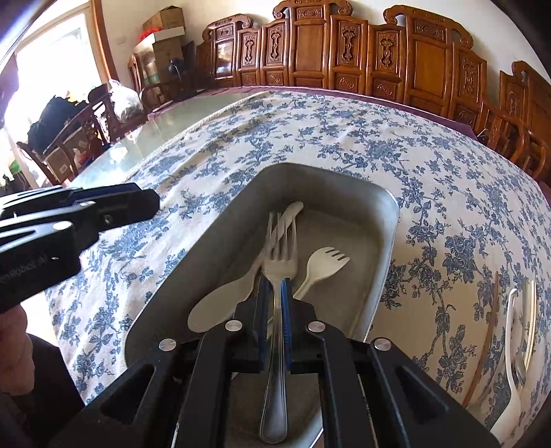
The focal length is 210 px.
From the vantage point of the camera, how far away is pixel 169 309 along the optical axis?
0.423ft

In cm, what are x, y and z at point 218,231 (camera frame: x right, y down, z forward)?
(-4.2, -0.1, 15.8)

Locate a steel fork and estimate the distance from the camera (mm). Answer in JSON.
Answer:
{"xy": [281, 248], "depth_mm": 186}

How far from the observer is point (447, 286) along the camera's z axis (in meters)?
0.14

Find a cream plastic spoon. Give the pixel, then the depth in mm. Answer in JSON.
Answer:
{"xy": [220, 303], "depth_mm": 154}

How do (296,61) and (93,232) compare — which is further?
(296,61)

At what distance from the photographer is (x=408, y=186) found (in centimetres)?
23.5

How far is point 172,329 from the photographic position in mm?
133

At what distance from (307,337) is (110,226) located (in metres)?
0.11

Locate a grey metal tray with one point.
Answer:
(389, 238)

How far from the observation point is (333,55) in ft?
2.85

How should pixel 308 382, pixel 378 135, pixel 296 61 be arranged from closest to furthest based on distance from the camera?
pixel 308 382 < pixel 378 135 < pixel 296 61

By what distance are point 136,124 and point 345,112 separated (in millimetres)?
1652

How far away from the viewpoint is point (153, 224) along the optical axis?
0.790ft

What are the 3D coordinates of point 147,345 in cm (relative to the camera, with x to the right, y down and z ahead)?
(-8.6, 7.7, 11.0)

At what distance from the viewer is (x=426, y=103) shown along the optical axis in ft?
2.44

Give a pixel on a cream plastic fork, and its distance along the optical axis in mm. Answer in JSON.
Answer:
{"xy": [324, 262], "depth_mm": 161}

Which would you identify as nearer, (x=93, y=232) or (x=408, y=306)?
(x=93, y=232)

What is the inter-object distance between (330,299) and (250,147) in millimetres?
277

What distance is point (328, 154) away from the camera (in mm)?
291

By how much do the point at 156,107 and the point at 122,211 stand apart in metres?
1.74
